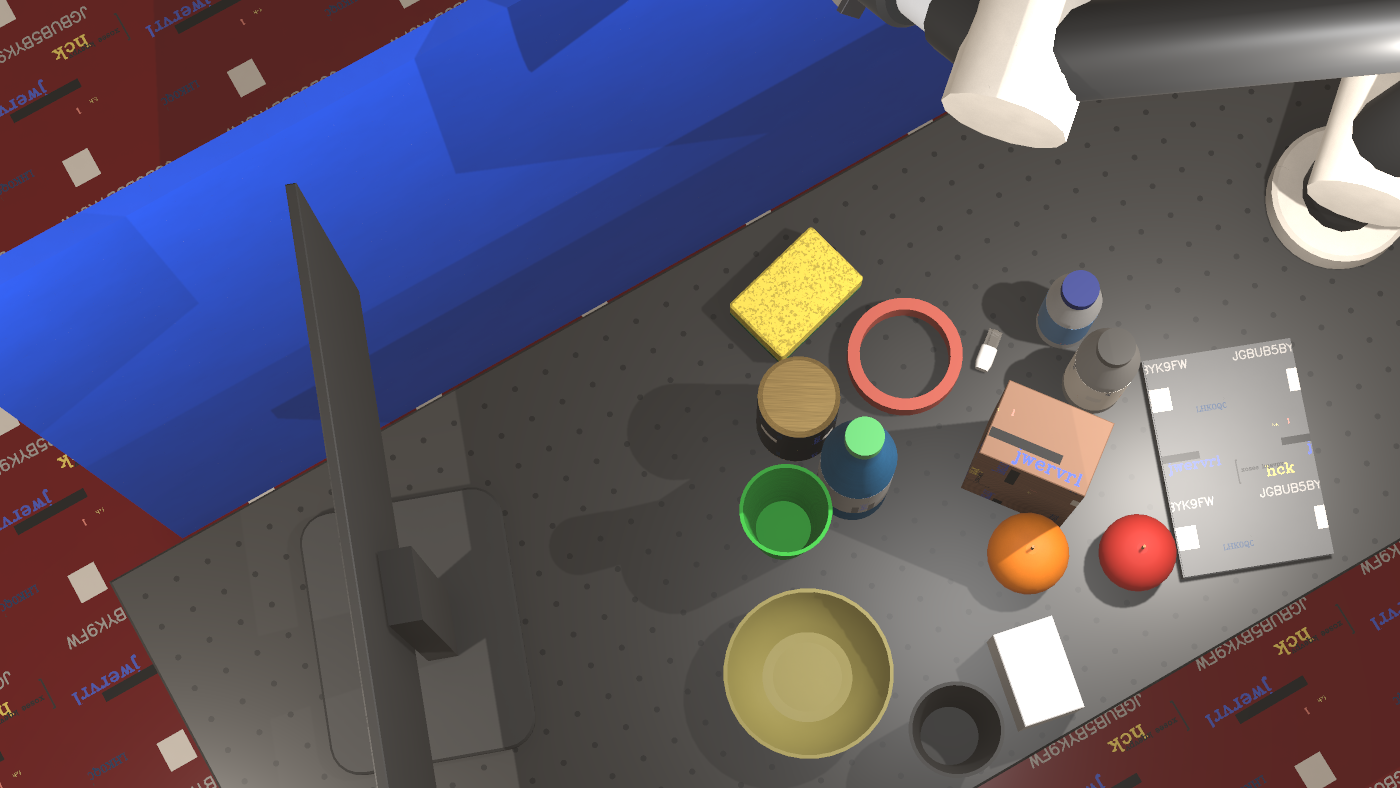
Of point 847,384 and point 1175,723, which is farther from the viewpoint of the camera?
point 1175,723

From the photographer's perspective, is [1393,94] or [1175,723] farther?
[1175,723]

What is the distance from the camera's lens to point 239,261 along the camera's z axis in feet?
7.575

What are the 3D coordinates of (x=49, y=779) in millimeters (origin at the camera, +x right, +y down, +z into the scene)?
(-717, 425, 3050)

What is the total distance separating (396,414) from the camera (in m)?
3.104

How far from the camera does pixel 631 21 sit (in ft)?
7.489

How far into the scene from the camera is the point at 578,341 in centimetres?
233.7

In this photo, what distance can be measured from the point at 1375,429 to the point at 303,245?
940 mm

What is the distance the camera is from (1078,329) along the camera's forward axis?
225.9cm

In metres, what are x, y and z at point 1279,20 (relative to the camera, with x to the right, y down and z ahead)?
(0.382, -0.246, 1.825)

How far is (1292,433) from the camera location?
230.4 centimetres

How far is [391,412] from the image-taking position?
121.37 inches

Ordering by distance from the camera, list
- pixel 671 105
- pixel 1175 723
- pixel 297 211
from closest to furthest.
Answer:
pixel 297 211
pixel 671 105
pixel 1175 723

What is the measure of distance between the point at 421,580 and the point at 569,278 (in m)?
0.940

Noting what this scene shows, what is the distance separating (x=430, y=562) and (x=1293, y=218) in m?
0.775

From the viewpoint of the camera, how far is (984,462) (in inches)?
85.30

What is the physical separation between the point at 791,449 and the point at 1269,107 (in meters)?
0.518
